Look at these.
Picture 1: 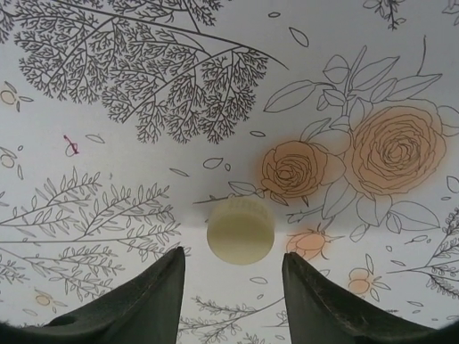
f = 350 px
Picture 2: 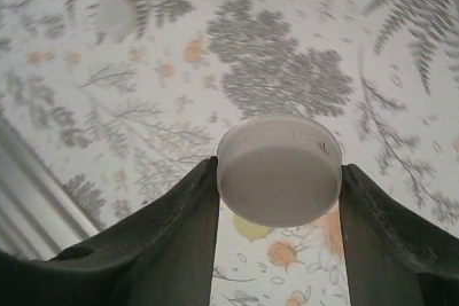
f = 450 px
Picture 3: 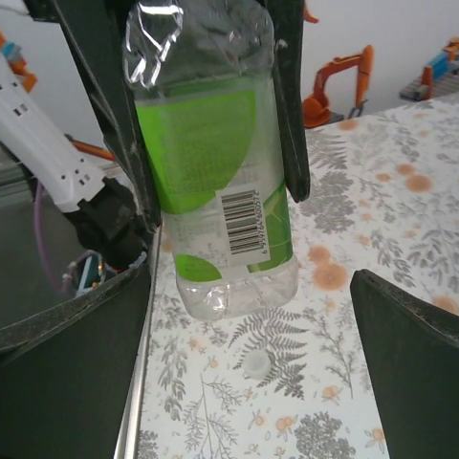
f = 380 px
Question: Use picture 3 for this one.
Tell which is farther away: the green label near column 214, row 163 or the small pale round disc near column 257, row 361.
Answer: the small pale round disc

